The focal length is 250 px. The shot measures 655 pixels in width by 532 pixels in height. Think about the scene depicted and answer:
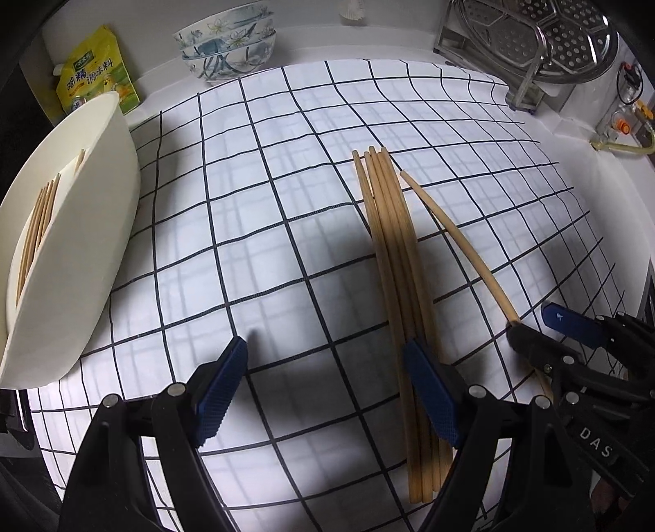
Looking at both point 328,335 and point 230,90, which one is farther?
point 230,90

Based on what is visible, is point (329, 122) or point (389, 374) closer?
point (389, 374)

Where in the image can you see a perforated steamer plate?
(532, 49)

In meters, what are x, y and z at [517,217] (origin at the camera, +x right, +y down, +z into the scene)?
(0.162, -0.049, 0.164)

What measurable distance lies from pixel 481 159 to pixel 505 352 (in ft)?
0.567

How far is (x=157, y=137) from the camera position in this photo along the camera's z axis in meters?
0.184

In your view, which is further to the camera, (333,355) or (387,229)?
(387,229)

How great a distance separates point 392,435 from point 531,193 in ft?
0.797

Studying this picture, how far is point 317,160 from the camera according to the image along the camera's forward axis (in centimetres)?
17.2

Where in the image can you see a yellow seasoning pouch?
(94, 74)

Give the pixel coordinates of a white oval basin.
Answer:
(94, 246)

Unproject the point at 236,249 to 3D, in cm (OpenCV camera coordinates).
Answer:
(-5.5, -1.5, 14.5)

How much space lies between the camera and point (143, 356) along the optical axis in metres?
0.118

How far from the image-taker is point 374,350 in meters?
0.126

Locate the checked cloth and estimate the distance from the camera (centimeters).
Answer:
(266, 184), 16.3 centimeters

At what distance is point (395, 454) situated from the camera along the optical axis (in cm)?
10.5

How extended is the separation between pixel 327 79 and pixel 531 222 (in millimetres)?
246

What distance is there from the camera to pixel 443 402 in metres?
0.073

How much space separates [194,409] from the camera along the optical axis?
65 mm

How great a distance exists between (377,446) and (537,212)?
0.767ft

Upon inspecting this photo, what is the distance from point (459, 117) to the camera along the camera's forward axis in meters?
0.211
